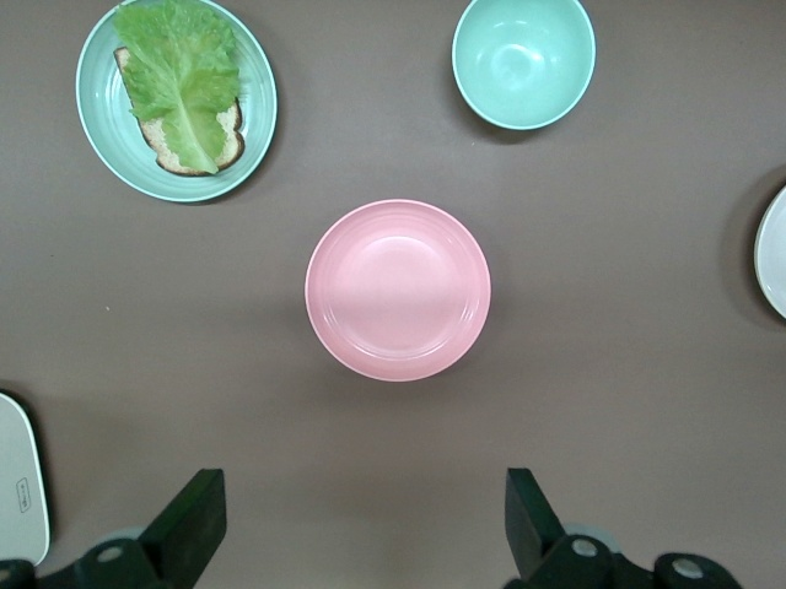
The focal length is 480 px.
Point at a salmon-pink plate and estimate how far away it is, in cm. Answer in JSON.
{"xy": [398, 288], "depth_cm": 52.9}
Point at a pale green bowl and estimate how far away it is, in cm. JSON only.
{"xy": [522, 58], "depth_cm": 47.6}
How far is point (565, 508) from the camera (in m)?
0.579
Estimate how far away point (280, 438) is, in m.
0.561
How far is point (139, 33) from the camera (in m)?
0.439
